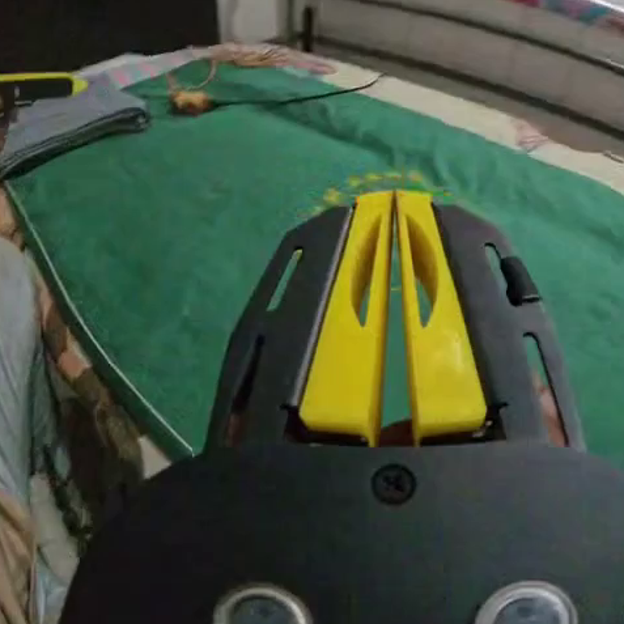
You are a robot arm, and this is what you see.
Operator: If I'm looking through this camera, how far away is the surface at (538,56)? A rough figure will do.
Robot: approx. 82 centimetres
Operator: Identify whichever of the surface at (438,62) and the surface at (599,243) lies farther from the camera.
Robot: the surface at (438,62)
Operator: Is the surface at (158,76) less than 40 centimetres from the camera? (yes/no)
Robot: no
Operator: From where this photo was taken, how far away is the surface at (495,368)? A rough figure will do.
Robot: approx. 7 centimetres
